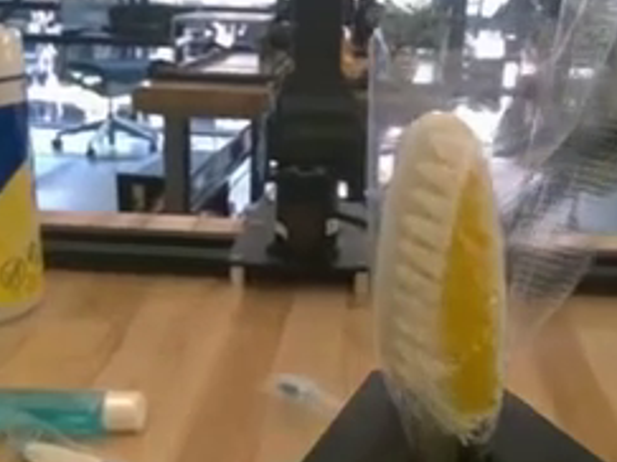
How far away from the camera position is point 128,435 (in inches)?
18.55

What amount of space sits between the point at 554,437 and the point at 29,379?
50.4 cm

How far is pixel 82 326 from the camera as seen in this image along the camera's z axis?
24.40 inches

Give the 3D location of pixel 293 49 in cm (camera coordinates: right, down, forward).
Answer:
(-1.1, -14.3, 65.3)

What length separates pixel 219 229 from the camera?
0.846 m

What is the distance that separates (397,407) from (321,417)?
0.415m

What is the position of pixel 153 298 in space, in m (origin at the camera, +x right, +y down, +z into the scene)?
(-0.125, 0.055, 0.680)

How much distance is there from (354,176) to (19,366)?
30.5cm

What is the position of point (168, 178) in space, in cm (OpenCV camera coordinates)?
(-34.4, -12.9, 208.3)

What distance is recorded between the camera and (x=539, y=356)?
581mm

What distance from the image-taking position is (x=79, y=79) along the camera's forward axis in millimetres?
4477

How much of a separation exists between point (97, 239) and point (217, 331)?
0.686 ft

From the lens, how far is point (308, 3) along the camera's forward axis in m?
0.637

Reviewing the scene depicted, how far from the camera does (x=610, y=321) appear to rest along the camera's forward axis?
647 mm

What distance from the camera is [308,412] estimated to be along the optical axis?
1.640 ft

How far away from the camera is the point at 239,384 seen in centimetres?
53.6
